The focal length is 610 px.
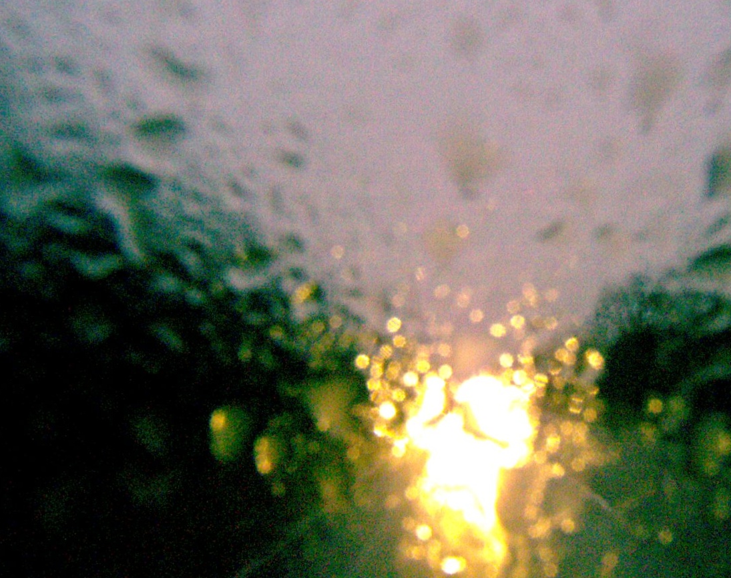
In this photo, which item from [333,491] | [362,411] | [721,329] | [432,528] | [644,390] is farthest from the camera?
[362,411]

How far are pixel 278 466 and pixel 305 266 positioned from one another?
29.0m

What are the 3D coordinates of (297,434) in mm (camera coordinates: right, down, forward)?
(-2777, 5872, 24748)

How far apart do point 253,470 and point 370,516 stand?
6.81 metres

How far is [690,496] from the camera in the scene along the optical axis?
26.8ft

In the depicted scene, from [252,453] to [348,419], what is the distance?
15.1 metres

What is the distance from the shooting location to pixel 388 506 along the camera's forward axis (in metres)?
8.76

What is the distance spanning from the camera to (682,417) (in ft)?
79.9

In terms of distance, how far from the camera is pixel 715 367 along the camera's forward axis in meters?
23.6

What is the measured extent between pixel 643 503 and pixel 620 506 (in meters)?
0.44

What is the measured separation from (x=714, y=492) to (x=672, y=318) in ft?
82.4

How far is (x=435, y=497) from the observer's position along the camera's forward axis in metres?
9.41

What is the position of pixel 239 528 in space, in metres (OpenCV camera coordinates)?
(-1.65, 3.11, 7.86)

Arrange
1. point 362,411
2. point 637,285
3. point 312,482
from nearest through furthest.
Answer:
point 312,482
point 362,411
point 637,285

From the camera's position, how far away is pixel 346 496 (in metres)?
10.1

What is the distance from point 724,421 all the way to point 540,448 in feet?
28.4

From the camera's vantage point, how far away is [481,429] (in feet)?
82.0

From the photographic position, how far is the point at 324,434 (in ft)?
97.7

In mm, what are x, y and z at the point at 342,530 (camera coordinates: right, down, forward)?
(-331, 3065, 7501)

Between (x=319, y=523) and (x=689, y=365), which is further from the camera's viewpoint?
(x=689, y=365)

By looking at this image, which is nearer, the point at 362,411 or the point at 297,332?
the point at 297,332

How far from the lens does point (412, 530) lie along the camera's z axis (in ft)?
23.7

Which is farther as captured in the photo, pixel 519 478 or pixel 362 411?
pixel 362 411
